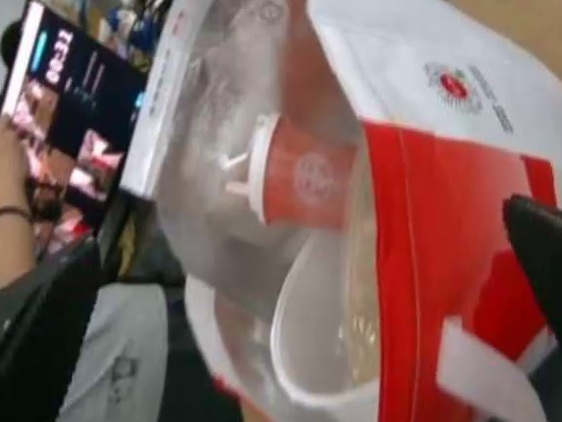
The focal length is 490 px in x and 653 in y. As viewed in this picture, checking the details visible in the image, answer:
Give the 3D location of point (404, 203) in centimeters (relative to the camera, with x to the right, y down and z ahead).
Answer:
(6.1, -0.3, 24.3)

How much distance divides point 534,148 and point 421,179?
0.112 meters

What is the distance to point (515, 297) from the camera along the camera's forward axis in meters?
0.280

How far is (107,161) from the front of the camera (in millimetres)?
1348

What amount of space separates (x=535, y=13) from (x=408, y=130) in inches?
14.10

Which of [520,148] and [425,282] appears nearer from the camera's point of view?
[425,282]

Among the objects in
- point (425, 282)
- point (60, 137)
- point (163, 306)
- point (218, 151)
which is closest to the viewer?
point (425, 282)

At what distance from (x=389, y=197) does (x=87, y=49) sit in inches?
46.70

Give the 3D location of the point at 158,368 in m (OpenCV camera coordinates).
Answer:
(-0.222, 0.214, 0.878)

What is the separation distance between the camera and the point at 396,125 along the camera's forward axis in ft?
0.842

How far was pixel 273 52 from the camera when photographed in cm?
42.7

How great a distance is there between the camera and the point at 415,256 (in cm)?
24.2

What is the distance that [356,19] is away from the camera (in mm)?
313

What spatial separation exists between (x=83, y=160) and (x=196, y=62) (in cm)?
101.9

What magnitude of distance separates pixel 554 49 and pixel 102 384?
0.752 metres

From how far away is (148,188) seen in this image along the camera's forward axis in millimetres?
435

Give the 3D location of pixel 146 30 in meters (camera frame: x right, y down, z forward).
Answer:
(-0.457, -0.460, 1.613)

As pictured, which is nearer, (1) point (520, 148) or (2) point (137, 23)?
(1) point (520, 148)

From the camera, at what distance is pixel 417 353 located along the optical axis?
9.48 inches

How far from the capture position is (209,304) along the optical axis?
1.433ft

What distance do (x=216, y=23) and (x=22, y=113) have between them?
101.4 cm

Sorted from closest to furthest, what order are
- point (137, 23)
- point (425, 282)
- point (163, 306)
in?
point (425, 282) < point (163, 306) < point (137, 23)
